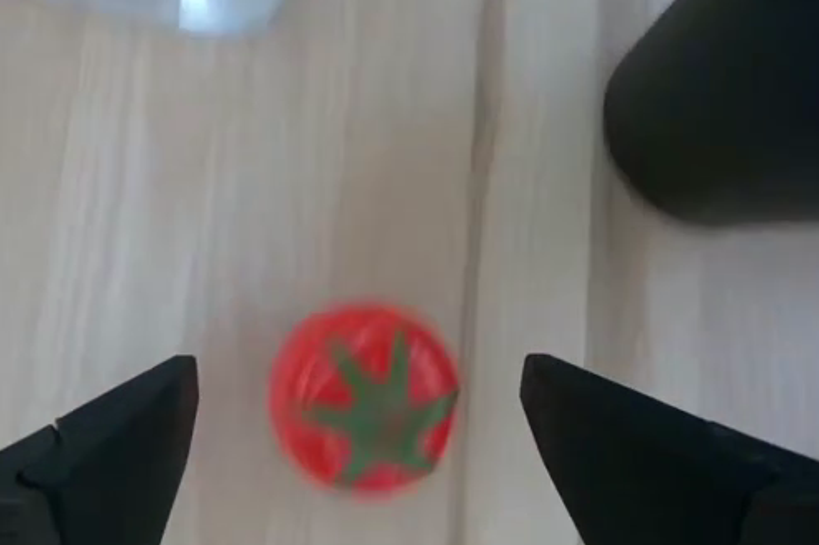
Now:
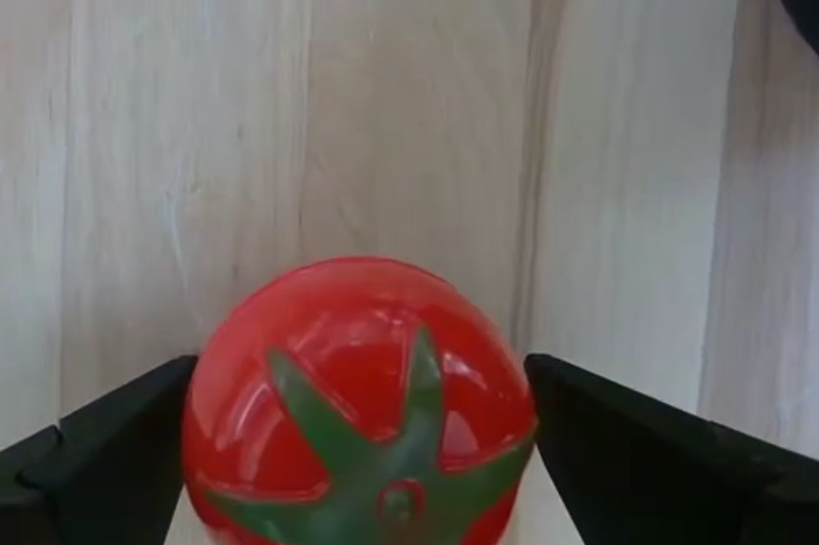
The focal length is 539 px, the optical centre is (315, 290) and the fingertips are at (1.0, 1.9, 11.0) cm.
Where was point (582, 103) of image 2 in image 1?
[502, 225]
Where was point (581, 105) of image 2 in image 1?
[501, 226]
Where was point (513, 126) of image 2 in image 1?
[459, 237]
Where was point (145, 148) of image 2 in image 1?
[241, 238]
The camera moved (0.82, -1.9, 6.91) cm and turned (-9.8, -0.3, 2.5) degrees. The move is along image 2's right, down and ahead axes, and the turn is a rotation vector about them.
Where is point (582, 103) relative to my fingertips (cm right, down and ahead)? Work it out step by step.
Same point in image 1: (502, 225)
Lens distortion: small
With the camera's turn undone = (502, 225) rotated by (9.8, 0.3, -2.5) degrees = (507, 120)
Parallax in x = 507 - 582 = -75 px
Pixels from centre = 507 - 315 = 192 px
Depth = (focal length * move right - pixels from centre * move ahead) / parallax = (539 * 0.82 - 192 * 6.91) / (-75) = (441.98 - 1326.72) / (-75) = -884.74 / (-75) = 11.8 cm
Right of the camera = (x - centre x) * depth / focal length = (582 - 315) * 11.8 / 539 = 5.8 cm
Down from the camera = (y - centre y) * depth / focal length = (103 - 290) * 11.8 / 539 = -4.1 cm
Offset = (right, down, depth) - fingertips = (5.8, -4.1, 11.8) - (1.0, 1.9, 11.0) = (4.8, -6.0, 0.8) cm
Would the fingertips close on that exact spot? no
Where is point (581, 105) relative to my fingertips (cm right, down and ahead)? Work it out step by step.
Same point in image 1: (501, 226)
Lens distortion: small
With the camera's turn undone = (501, 226) rotated by (9.8, 0.3, -2.5) degrees = (506, 121)
Parallax in x = 506 - 581 = -75 px
Pixels from centre = 506 - 315 = 191 px
Depth = (focal length * move right - pixels from centre * move ahead) / parallax = (539 * 0.82 - 191 * 6.91) / (-75) = (441.98 - 1319.81) / (-75) = -877.83 / (-75) = 11.7 cm
Right of the camera = (x - centre x) * depth / focal length = (581 - 315) * 11.7 / 539 = 5.8 cm
Down from the camera = (y - centre y) * depth / focal length = (105 - 290) * 11.7 / 539 = -4.0 cm
Offset = (right, down, depth) - fingertips = (5.8, -4.0, 11.7) - (1.0, 1.9, 11.0) = (4.8, -5.9, 0.7) cm
Would the fingertips close on that exact spot? no
